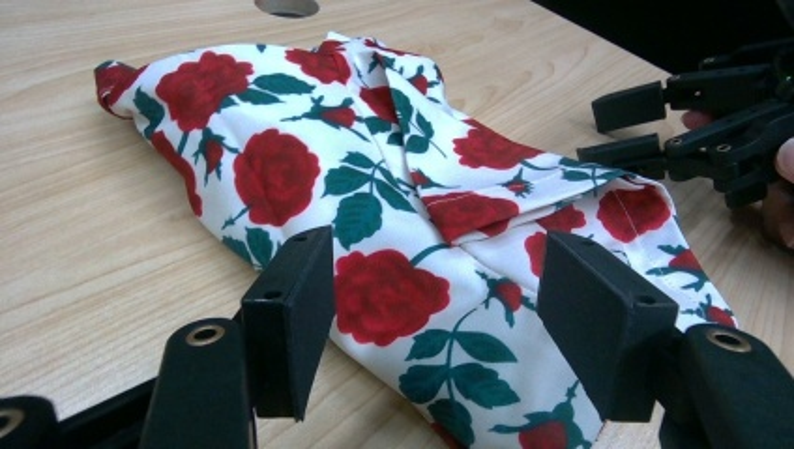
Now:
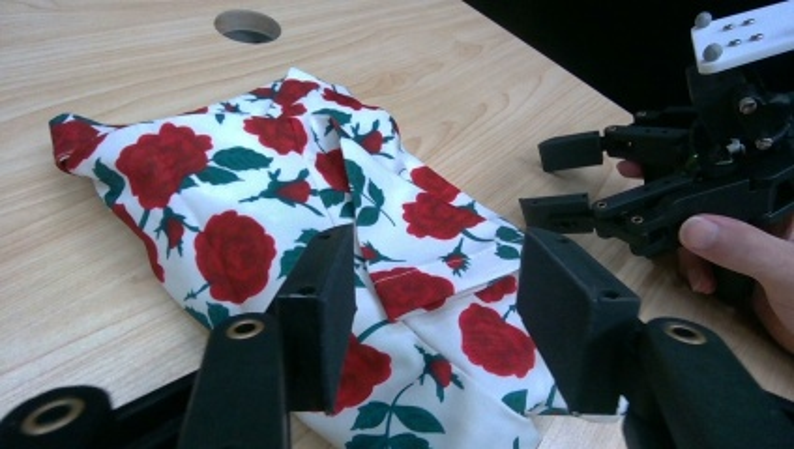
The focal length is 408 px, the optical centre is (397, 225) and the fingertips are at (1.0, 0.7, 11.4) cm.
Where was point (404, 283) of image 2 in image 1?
[461, 205]
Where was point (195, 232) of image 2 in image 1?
[235, 154]
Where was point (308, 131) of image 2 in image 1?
[351, 66]
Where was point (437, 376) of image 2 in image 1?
[504, 300]
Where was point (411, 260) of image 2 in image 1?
[466, 186]
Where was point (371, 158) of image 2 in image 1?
[418, 93]
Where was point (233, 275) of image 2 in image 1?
[273, 197]
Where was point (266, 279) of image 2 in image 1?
[310, 198]
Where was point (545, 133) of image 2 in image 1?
[596, 98]
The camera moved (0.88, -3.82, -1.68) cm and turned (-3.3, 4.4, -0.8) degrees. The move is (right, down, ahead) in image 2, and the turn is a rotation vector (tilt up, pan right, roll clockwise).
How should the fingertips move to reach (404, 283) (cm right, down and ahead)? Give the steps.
Same point in image 1: (461, 205)
Lens distortion: small
Without the rotation = (461, 205) rotated by (3.3, -4.4, 0.8) degrees = (430, 182)
Parallax in y = 182 - 283 = -101 px
Pixels from centre = 182 - 225 = -43 px
Depth = (focal length * move down - pixels from centre * move ahead) / parallax = (408 * (-3.82) - (-43) * (-1.68)) / (-101) = (-1558.56 - 72.24) / (-101) = -1630.8 / (-101) = 16.1 cm
Right of the camera = (x - centre x) * depth / focal length = (404 - 397) * 16.1 / 408 = 0.3 cm
Down from the camera = (y - centre y) * depth / focal length = (283 - 225) * 16.1 / 408 = 2.3 cm
From the fingertips = (right, down, depth) - fingertips = (0.3, 2.3, 16.1) - (1.0, 0.7, 11.4) = (-0.7, 1.6, 4.7) cm
Is that point where the fingertips would close? no
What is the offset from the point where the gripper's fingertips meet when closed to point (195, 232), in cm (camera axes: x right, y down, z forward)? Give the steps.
Same point in image 1: (235, 154)
Lens distortion: small
Without the rotation = (235, 154) rotated by (3.3, -4.4, 0.8) degrees = (196, 124)
Parallax in y = 124 - 232 = -108 px
Pixels from centre = 124 - 225 = -101 px
Depth = (focal length * move down - pixels from centre * move ahead) / parallax = (408 * (-3.82) - (-101) * (-1.68)) / (-108) = (-1558.56 - 169.68) / (-108) = -1728.24 / (-108) = 16.0 cm
Right of the camera = (x - centre x) * depth / focal length = (195 - 397) * 16.0 / 408 = -7.9 cm
Down from the camera = (y - centre y) * depth / focal length = (232 - 225) * 16.0 / 408 = 0.3 cm
From the fingertips = (right, down, depth) - fingertips = (-7.9, 0.3, 16.0) - (1.0, 0.7, 11.4) = (-8.9, -0.4, 4.6) cm
Is that point where the fingertips would close? no
